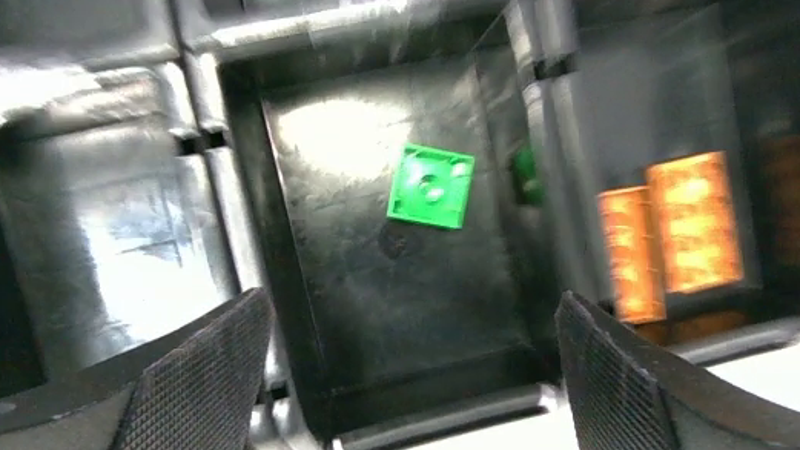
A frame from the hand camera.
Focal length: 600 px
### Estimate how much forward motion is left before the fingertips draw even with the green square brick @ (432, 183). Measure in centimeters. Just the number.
10.7

